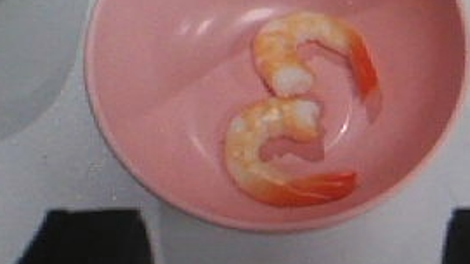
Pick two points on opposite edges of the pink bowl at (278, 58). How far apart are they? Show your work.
Physical span ~ 13.2 cm
Endpoints: (85, 58), (469, 58)
Apparent span = 469 - 85 = 384 px
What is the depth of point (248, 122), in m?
0.331
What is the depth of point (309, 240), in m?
0.325
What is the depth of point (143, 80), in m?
0.322
